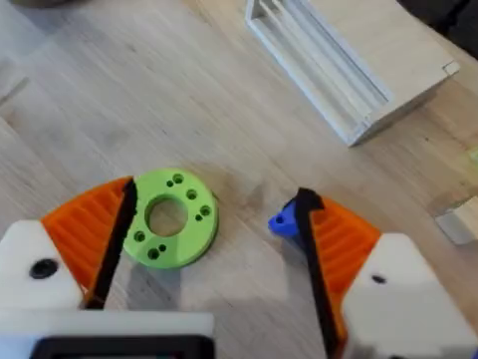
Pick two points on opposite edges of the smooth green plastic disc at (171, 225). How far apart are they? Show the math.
Physical size: about 8.6 cm
Edges: (165, 268), (181, 169)
Size in pixels = sqrt((181 - 165)^2 + (268 - 169)^2) = 100 px
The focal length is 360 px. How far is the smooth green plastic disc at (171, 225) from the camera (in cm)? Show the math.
Depth = focal length * physical size / size in pixels = 360 * 8.6 / 100 = 31.0 cm
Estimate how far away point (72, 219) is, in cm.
17.2
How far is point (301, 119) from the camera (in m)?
0.37
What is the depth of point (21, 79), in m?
0.38
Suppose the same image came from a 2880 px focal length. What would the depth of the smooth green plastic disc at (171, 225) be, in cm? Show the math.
Depth = focal length * physical size / size in pixels = 2880 * 8.6 / 100 = 247.7 cm
